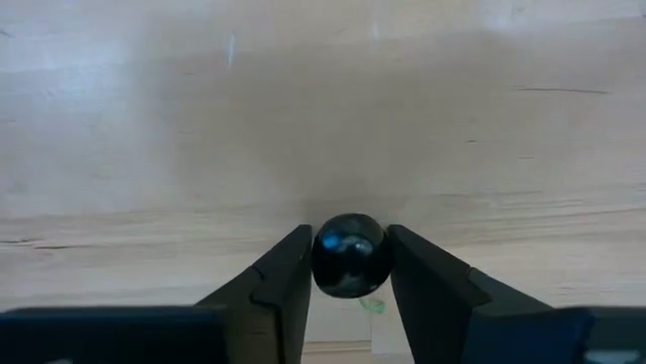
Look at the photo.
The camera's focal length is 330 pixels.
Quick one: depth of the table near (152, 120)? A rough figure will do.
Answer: About 0.09 metres
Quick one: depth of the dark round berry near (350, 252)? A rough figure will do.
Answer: About 0.09 metres
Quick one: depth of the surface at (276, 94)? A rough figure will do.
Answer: About 0.09 metres
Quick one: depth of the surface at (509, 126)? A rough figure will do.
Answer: About 0.09 metres
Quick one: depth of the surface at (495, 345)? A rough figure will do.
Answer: About 0.05 metres
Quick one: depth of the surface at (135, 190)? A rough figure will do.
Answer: About 0.10 metres
